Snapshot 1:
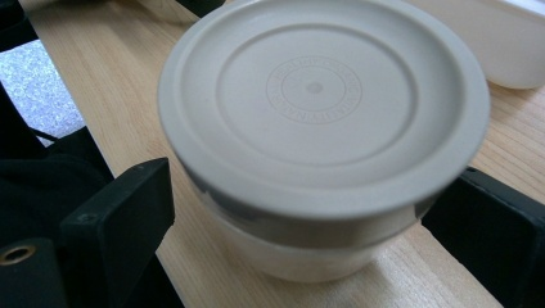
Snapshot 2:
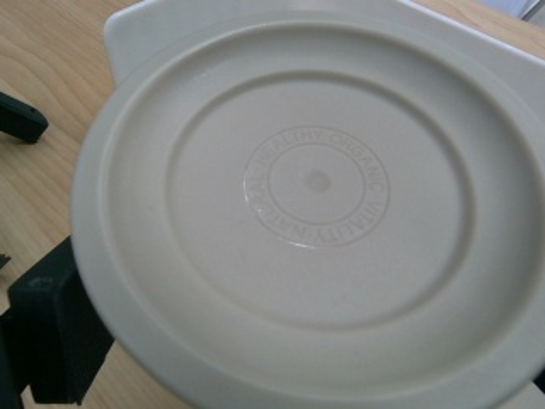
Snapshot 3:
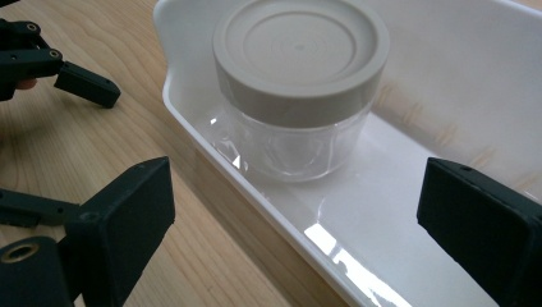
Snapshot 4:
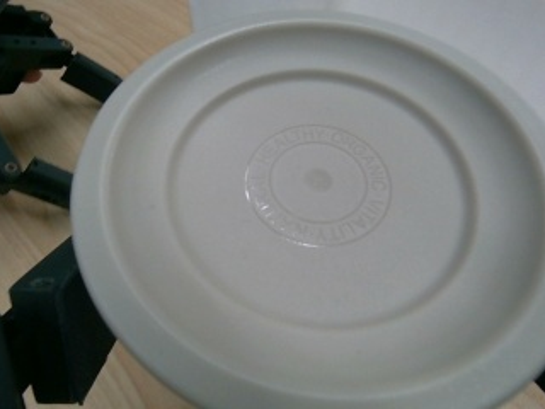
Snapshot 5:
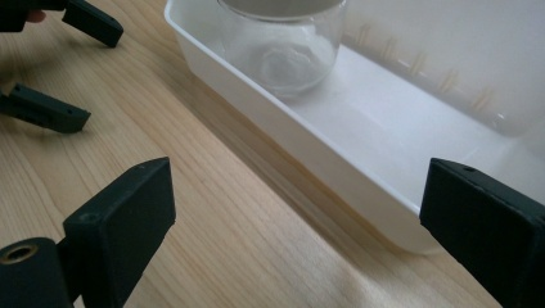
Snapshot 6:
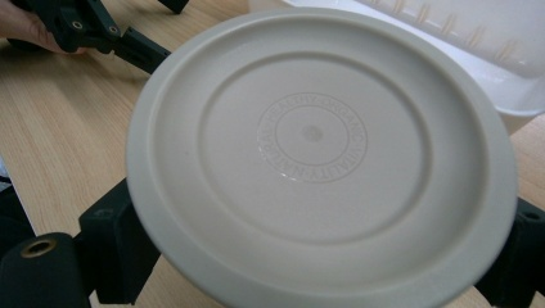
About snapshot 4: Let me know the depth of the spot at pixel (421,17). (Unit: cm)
23.4
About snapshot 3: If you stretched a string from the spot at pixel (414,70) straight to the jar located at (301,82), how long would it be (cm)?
10.6
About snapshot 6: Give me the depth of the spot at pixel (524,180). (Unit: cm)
17.1
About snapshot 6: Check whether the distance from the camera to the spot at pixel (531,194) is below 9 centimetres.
No.
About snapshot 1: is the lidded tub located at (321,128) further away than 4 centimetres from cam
Yes.
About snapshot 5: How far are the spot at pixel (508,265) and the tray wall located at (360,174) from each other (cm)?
5.8
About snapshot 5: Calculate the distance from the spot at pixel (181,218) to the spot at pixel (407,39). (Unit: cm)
20.1
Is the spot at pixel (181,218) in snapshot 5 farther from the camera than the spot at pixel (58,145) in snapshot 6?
No.
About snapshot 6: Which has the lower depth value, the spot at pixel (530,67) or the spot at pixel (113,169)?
spot at pixel (113,169)
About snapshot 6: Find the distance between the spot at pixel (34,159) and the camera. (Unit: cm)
18.2
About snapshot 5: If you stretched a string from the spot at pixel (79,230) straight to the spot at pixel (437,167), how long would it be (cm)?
9.3
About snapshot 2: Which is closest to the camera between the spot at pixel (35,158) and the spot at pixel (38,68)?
spot at pixel (35,158)
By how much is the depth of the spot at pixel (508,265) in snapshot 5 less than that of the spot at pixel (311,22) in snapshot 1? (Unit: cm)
2.2
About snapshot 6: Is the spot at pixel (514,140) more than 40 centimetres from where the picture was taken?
No.
